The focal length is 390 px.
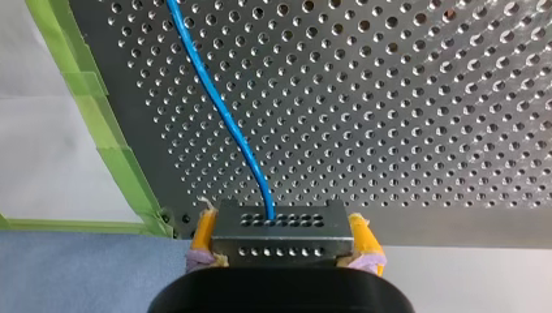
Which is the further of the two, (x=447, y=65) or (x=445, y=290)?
(x=445, y=290)

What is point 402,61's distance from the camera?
0.311 metres

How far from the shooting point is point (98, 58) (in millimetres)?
364

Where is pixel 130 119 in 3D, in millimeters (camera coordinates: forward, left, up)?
(405, 151, 50)

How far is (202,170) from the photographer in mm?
432

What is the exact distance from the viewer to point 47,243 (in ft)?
2.174

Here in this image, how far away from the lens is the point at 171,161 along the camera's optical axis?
1.420ft

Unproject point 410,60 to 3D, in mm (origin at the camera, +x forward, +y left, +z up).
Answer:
(309, -104, 84)

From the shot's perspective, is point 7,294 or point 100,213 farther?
point 7,294

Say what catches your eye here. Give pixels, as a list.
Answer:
- blue cable (228, 123)

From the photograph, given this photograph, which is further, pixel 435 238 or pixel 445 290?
pixel 445 290

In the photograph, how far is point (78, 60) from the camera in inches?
14.59

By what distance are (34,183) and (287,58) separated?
39.4 cm

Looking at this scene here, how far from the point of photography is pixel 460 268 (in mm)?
457

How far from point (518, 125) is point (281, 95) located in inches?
7.94

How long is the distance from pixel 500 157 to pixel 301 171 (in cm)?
18.2

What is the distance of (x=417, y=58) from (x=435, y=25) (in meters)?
0.027

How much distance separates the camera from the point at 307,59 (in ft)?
1.064
